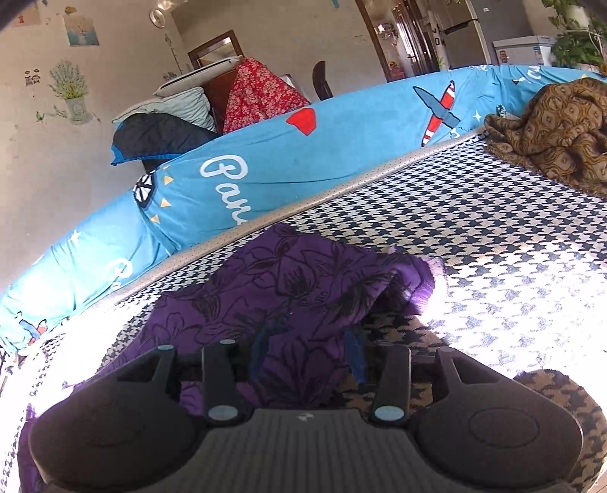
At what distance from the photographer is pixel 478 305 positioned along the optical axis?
0.671 feet

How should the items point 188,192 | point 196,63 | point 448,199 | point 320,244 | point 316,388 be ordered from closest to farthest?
point 316,388, point 320,244, point 448,199, point 188,192, point 196,63

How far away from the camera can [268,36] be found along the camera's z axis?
110.16 inches

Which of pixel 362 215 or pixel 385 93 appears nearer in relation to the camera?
pixel 362 215

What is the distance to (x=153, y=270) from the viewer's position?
18.59 inches

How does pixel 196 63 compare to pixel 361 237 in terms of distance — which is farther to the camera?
pixel 196 63

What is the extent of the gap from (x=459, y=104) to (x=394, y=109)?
0.181 m

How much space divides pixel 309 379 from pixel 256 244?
0.626 ft

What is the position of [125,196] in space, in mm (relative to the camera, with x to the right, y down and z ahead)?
(-351, -131, 462)

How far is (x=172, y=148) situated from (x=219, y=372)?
1355mm

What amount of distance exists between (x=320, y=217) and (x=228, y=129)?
1048 millimetres

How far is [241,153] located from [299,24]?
366.6 cm

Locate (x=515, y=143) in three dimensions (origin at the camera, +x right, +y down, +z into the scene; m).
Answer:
(0.376, -0.214, 0.365)

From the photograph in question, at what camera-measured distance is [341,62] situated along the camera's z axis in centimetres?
299.6

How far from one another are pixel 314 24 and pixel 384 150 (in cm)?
362.3

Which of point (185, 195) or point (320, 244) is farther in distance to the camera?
point (185, 195)

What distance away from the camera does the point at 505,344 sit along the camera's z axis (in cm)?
16.4

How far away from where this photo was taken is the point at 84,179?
1028 millimetres

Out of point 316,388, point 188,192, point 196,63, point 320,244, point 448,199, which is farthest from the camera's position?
point 196,63

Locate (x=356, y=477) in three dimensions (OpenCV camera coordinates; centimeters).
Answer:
(0.9, 3.7, 3.8)

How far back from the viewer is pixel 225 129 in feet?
3.983

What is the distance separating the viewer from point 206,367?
76mm

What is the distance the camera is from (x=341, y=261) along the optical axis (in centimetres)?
28.0
